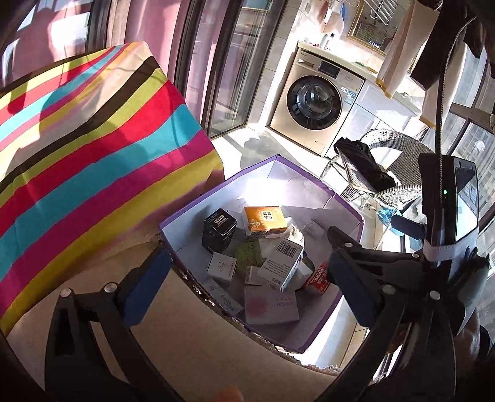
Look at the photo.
[INFO] the black carton @ (218, 233) depth value: 275 mm
[INFO] farther object (the washing machine | the bright striped cloth): The washing machine
[INFO] the open purple-edged box range from camera: 399 mm
[INFO] the orange carton @ (264, 221) breadth: 55 mm
[INFO] more distant: the white barcode carton @ (282, 260) or the beige tabletop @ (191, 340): The white barcode carton
